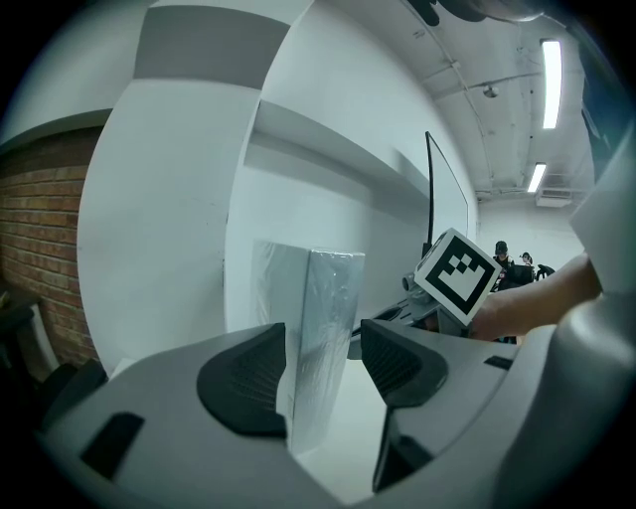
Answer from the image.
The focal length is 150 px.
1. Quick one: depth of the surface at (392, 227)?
35 inches
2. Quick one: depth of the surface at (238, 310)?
18 inches
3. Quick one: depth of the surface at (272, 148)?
19 inches
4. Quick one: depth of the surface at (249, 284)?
19 inches
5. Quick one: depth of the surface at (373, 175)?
28 inches
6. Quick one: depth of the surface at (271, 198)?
20 inches
